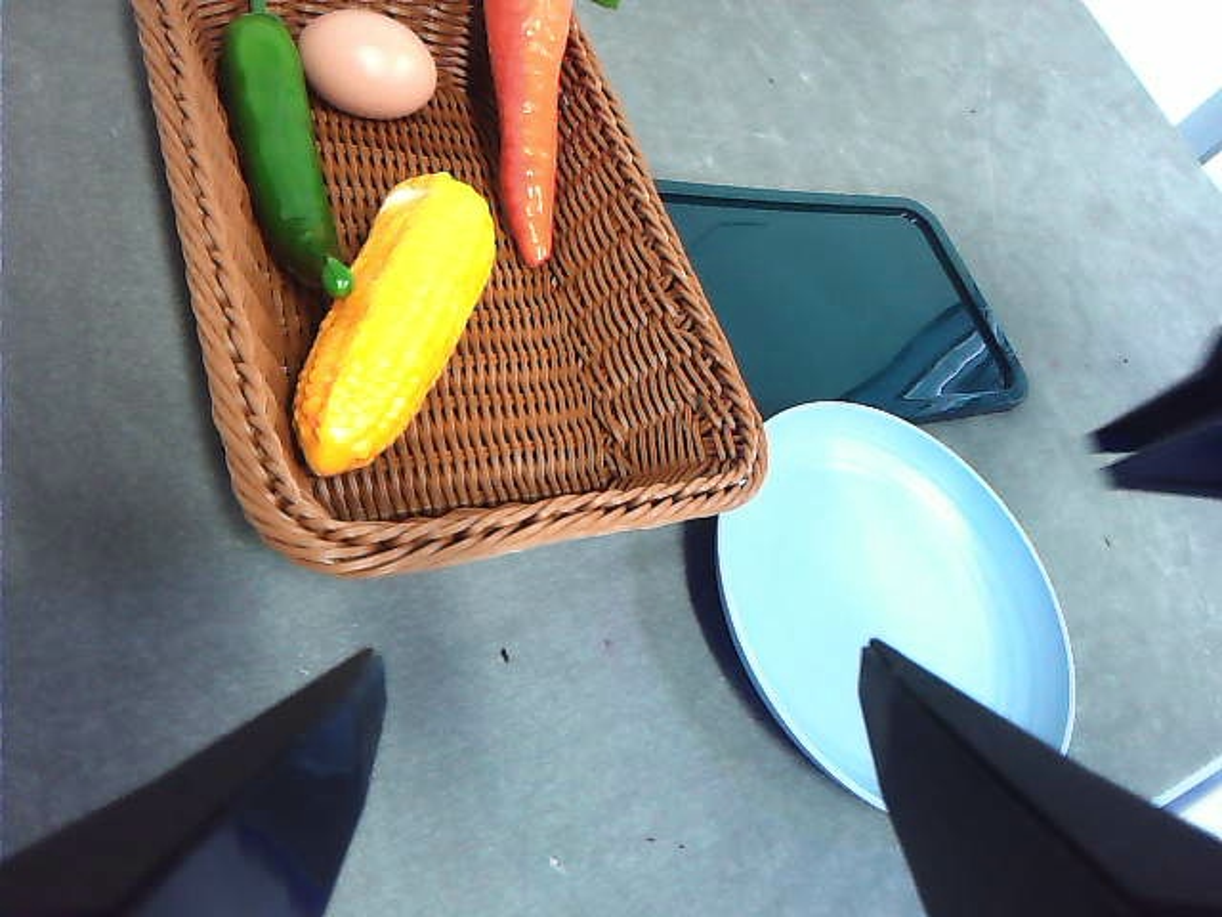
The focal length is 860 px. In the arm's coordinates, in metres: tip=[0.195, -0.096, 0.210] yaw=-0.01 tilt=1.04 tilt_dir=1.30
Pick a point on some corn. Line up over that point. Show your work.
Corn: at (398, 316)
Where the gripper would land: (375, 896)
Error right in the image ~ -0.034 m, ignoring height (the point only appears right of the landing spot because of the viewpoint)
Error up in the image ~ 0.170 m
Image right, in the arm's axes = (cos(yaw), sin(yaw)) = (cos(-0.01), sin(-0.01)) = (1.000, -0.010)
Image up, in the arm's axes = (-sin(yaw), cos(yaw)) = (0.010, 1.000)
Move = error right * image right + error up * image up = -0.034 * (1.000, -0.010) + 0.170 * (0.010, 1.000) = (-0.032, 0.170) m
Target = tip + move = (0.195, -0.096) + (-0.032, 0.170) = (0.163, 0.074) m
Length of the move = sqrt((-0.032)**2 + 0.170**2) = 0.173 m
Already lined up (within 0.02 m)? 0.173 >= 0.02, so no
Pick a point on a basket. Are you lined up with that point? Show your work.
Basket: at (573, 365)
Where the gripper would land: (375, 896)
Error right in the image ~ 0.049 m
Error up in the image ~ 0.216 m
Image right, in the arm's axes = (cos(yaw), sin(yaw)) = (cos(-0.01), sin(-0.01)) = (1.000, -0.010)
Image up, in the arm's axes = (-sin(yaw), cos(yaw)) = (0.010, 1.000)
Move = error right * image right + error up * image up = 0.049 * (1.000, -0.010) + 0.216 * (0.010, 1.000) = (0.051, 0.216) m
Target = tip + move = (0.195, -0.096) + (0.051, 0.216) = (0.246, 0.120) m
Length of the move = sqrt(0.051**2 + 0.216**2) = 0.222 m
Lined up (within 0.02 m)? 0.222 >= 0.02, so no
